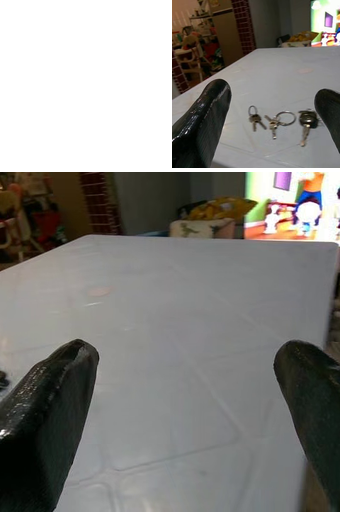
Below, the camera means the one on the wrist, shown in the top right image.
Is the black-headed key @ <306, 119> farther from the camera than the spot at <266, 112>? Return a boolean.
false
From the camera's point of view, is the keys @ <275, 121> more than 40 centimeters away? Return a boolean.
false
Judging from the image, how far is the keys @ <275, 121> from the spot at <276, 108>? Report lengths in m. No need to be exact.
Best guess: 0.05 meters.
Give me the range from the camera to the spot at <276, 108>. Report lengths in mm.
About 342 millimeters.
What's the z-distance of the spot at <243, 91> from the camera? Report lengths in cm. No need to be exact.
Somewhere near 46 centimeters.
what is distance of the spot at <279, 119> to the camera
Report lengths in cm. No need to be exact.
Maybe 30 centimeters.
